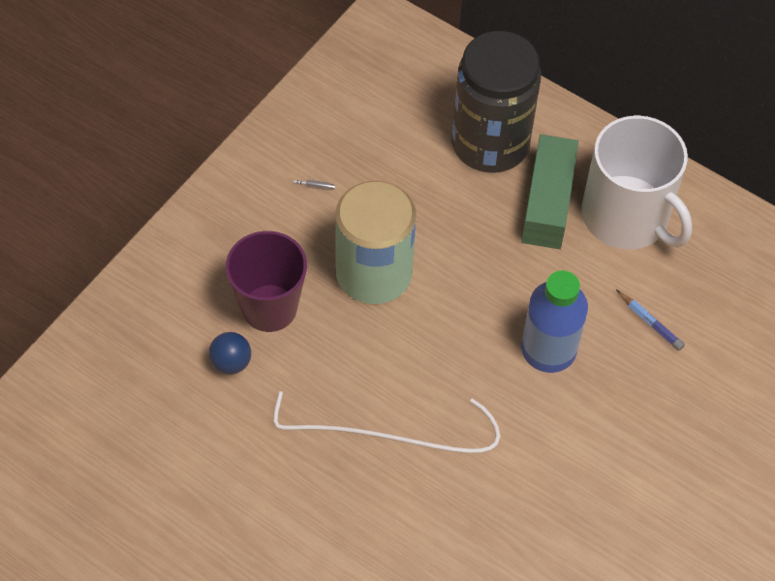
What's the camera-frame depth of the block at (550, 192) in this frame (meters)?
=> 1.62 m
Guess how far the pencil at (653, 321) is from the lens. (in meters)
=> 1.58 m
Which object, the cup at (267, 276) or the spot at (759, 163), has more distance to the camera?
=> The spot at (759, 163)
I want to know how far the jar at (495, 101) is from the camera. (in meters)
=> 1.57 m
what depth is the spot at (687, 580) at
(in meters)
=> 1.46 m
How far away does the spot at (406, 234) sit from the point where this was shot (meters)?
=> 1.51 m
